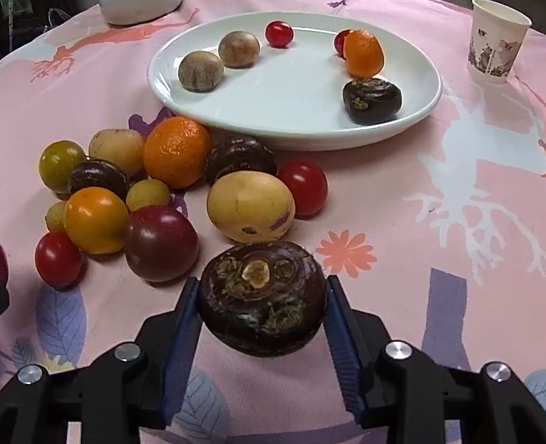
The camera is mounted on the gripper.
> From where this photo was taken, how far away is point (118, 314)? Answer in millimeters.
168
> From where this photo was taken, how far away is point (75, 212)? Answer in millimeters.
169
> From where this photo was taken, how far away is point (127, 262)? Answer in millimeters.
173
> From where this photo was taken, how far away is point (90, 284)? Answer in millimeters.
179
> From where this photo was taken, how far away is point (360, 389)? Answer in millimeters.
74
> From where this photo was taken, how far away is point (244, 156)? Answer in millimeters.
190
